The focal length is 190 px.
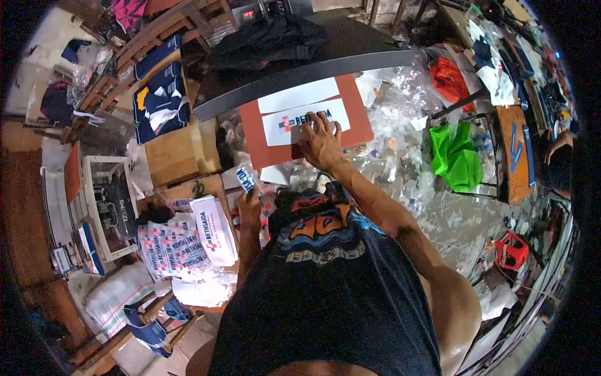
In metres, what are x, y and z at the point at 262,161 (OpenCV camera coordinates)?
(-0.089, -0.063, 0.582)

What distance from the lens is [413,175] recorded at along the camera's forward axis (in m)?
1.300

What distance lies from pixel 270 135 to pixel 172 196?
0.540 metres

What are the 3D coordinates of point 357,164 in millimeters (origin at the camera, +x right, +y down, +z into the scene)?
(477, -134, 1337)

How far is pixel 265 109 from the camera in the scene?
1.852 ft

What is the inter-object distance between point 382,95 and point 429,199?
36.25 inches

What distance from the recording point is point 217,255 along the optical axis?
0.678 m

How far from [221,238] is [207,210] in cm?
11.9

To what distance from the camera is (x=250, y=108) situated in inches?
22.47

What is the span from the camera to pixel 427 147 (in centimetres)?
128.5

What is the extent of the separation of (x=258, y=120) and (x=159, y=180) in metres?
0.732

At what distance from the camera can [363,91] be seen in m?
1.318

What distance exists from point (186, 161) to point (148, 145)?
0.301m

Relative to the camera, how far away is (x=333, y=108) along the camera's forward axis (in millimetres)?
544

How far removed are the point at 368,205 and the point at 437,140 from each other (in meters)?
1.249

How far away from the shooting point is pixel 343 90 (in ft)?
1.771

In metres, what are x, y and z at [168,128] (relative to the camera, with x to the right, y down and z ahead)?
(-0.641, -0.283, 0.825)

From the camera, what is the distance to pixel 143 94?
781 millimetres
